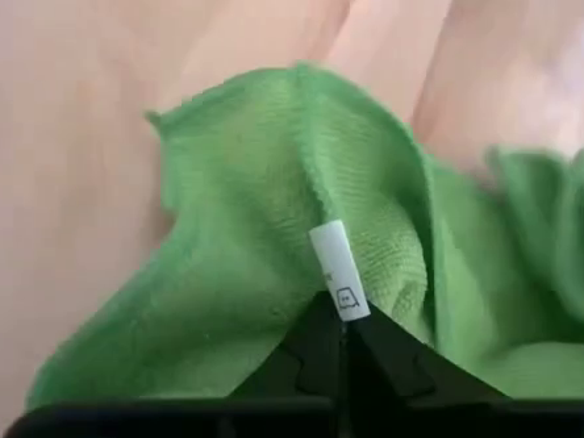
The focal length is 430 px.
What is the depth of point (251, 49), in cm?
17.5
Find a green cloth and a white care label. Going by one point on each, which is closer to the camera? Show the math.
Green cloth: pixel (554, 287), depth ~ 17.5 cm
White care label: pixel (329, 240), depth ~ 9.2 cm
Comparison: 9.2 < 17.5
Closer to the camera: white care label
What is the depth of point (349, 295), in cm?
9.1
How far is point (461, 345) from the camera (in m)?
0.155
